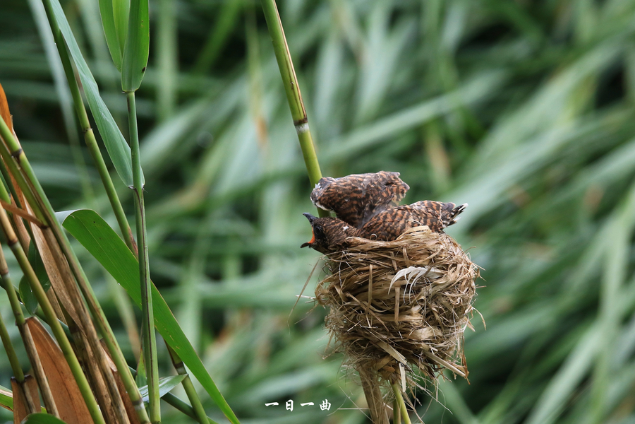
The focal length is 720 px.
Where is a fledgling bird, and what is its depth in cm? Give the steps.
Pixel: (382, 224)
Endpoints: (301, 245), (466, 205)
Size in the image = sqrt((466 - 301)**2 + (245 - 205)**2) = 170 px
Physical size ~ 11.5 cm
Depth = focal length * physical size / size in the image = 720 * 11.5 / 170 = 48.7 cm
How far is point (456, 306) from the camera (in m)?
0.452
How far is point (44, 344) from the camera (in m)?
0.369
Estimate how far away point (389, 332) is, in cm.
42.0
